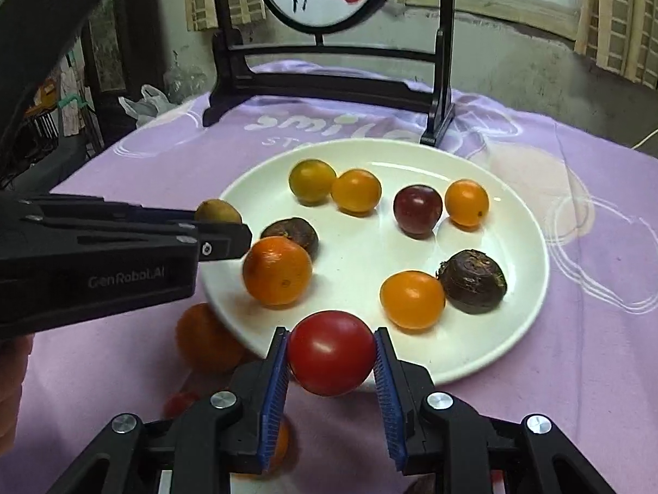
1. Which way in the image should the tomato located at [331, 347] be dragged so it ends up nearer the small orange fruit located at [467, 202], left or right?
right
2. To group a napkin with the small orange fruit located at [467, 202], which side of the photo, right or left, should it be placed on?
right
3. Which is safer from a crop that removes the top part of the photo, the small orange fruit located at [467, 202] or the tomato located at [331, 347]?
the tomato
